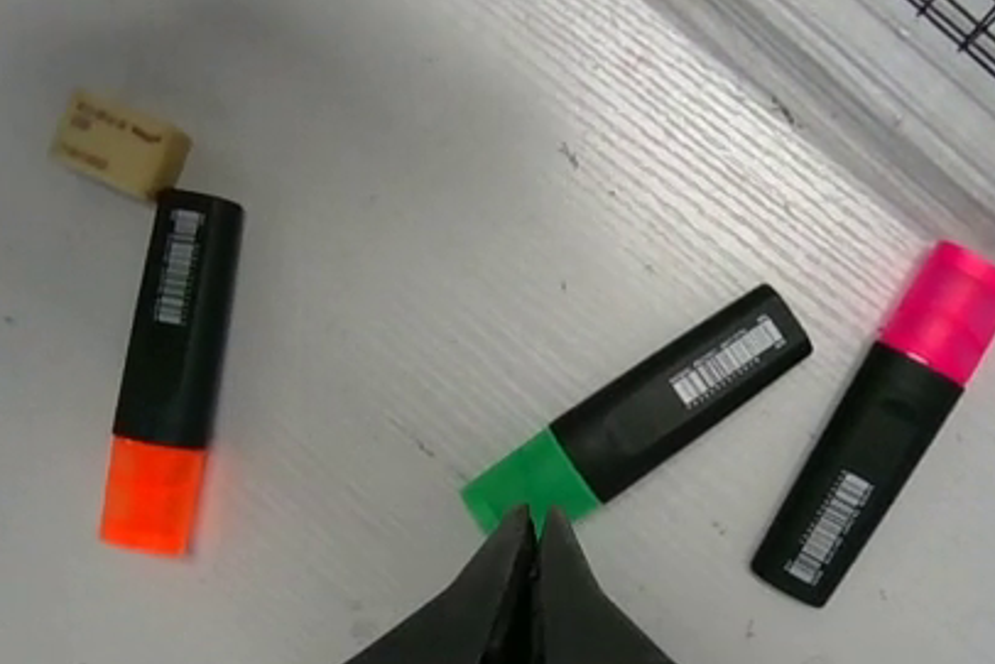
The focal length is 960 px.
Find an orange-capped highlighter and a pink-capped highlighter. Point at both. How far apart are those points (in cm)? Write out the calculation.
Orange-capped highlighter: at (165, 417), depth ~ 27.3 cm
Pink-capped highlighter: at (910, 381), depth ~ 25.7 cm
Offset in the image plane ~ 20.7 cm
Depth offset = 27.3 - 25.7 = 1.6 cm
Total distance = sqrt(offset in the image plane**2 + depth offset**2) = sqrt(20.7**2 + 1.6**2) = 20.8 cm
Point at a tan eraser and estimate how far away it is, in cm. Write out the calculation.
Pixel: (111, 143)
Edges: (63, 124), (179, 171)
Apparent span = sqrt((179 - 63)**2 + (171 - 124)**2) = 125 px
Real span ~ 3.5 cm
Distance = focal length * real span / apparent span = 960 * 3.5 / 125 = 26.9 cm
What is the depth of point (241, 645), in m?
0.293
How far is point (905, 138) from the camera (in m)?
0.266
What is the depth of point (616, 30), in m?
0.271
